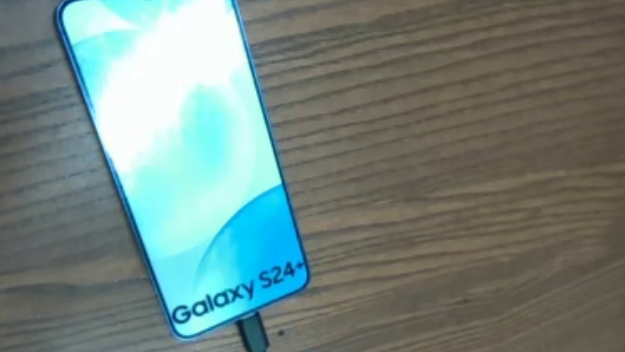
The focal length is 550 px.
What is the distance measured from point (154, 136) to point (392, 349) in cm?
18.6

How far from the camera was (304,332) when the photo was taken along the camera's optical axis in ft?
0.960

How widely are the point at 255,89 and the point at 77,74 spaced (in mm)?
76

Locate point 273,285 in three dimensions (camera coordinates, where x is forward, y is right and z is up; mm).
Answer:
(273, -19, -56)

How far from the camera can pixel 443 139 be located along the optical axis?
0.322 m

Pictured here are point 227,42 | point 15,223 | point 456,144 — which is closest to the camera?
point 15,223

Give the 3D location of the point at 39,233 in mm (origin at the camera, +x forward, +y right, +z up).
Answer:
(233, -116, -25)

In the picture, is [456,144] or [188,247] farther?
[456,144]

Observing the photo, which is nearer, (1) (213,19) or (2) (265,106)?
(1) (213,19)

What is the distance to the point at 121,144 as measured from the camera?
238mm

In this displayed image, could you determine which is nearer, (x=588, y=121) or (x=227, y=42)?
(x=227, y=42)

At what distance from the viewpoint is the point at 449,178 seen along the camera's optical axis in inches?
12.86

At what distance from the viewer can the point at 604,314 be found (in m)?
0.404

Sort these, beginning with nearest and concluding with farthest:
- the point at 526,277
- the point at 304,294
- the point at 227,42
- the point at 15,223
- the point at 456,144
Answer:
the point at 15,223
the point at 227,42
the point at 304,294
the point at 456,144
the point at 526,277

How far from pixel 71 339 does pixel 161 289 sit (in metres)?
0.045

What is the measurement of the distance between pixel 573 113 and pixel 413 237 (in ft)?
0.491

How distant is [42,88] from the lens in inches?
9.08

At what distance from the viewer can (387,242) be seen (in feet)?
1.021

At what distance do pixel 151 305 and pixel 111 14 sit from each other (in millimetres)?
130

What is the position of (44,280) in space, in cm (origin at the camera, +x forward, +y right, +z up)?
(23.6, -11.6, -4.6)

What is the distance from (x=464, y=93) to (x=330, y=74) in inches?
3.53

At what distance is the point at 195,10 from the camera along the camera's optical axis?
9.67 inches

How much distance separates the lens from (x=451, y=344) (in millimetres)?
340
